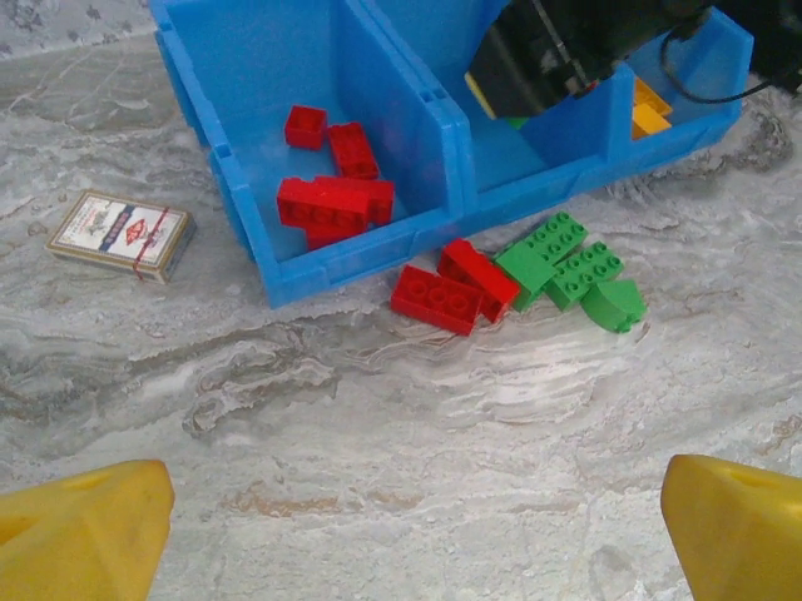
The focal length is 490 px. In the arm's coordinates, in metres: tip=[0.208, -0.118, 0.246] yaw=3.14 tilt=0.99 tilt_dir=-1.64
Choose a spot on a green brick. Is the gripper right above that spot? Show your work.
Green brick: pixel (594, 266)
Spot straight below the gripper: (374, 559)
Gap right in the image ~ 0.170 m
Gap up in the image ~ 0.211 m
Image right, in the arm's axes = (cos(yaw), sin(yaw)) = (cos(3.14), sin(3.14)) = (-1.000, 0.002)
Image up, in the arm's axes = (-sin(yaw), cos(yaw)) = (-0.002, -1.000)
Move = gap right * image right + gap up * image up = 0.170 * (-1.000, 0.002) + 0.211 * (-0.002, -1.000) = (-0.170, -0.211) m
Target = tip + move = (0.208, -0.118) + (-0.170, -0.211) = (0.038, -0.329) m
Distance to move = sqrt((-0.170)**2 + (-0.211)**2) = 0.271 m
Lined up (within 0.02 m)? 0.271 >= 0.02, so no
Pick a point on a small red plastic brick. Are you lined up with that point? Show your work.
Small red plastic brick: pixel (439, 301)
Spot straight below the gripper: (374, 559)
Gap right in the image ~ 0.042 m
Gap up in the image ~ 0.172 m
Image right, in the arm's axes = (cos(yaw), sin(yaw)) = (cos(3.14), sin(3.14)) = (-1.000, 0.002)
Image up, in the arm's axes = (-sin(yaw), cos(yaw)) = (-0.002, -1.000)
Move = gap right * image right + gap up * image up = 0.042 * (-1.000, 0.002) + 0.172 * (-0.002, -1.000) = (-0.042, -0.172) m
Target = tip + move = (0.208, -0.118) + (-0.042, -0.172) = (0.166, -0.290) m
Distance to move = sqrt((-0.042)**2 + (-0.172)**2) = 0.177 m
Lined up (within 0.02 m)? 0.177 >= 0.02, so no
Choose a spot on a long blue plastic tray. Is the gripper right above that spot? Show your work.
Long blue plastic tray: pixel (382, 63)
Spot straight below the gripper: (374, 559)
Gap right in the image ~ -0.010 m
Gap up in the image ~ 0.325 m
Image right, in the arm's axes = (cos(yaw), sin(yaw)) = (cos(3.14), sin(3.14)) = (-1.000, 0.002)
Image up, in the arm's axes = (-sin(yaw), cos(yaw)) = (-0.002, -1.000)
Move = gap right * image right + gap up * image up = -0.010 * (-1.000, 0.002) + 0.325 * (-0.002, -1.000) = (0.009, -0.325) m
Target = tip + move = (0.208, -0.118) + (0.009, -0.325) = (0.217, -0.443) m
Distance to move = sqrt(0.009**2 + (-0.325)**2) = 0.325 m
Lined up (within 0.02 m)? 0.325 >= 0.02, so no
